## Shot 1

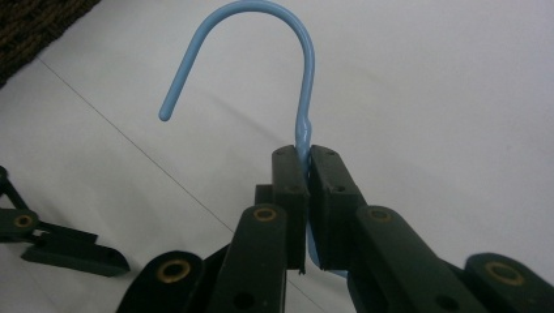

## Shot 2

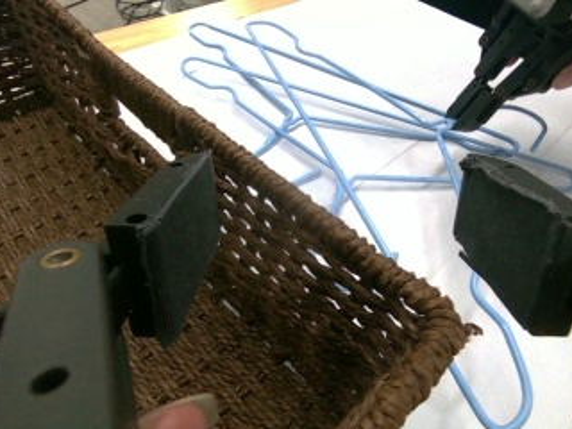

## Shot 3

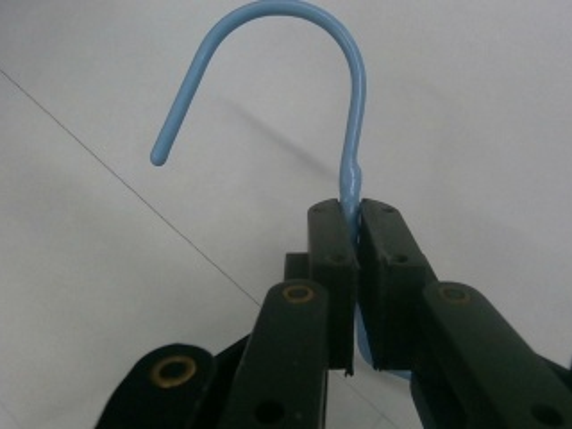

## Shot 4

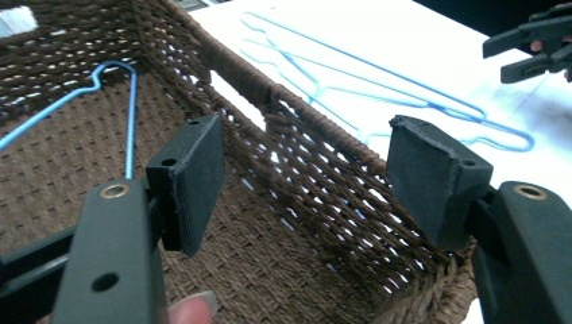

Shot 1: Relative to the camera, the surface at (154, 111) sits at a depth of 190 mm.
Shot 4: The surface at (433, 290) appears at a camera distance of 129 mm.
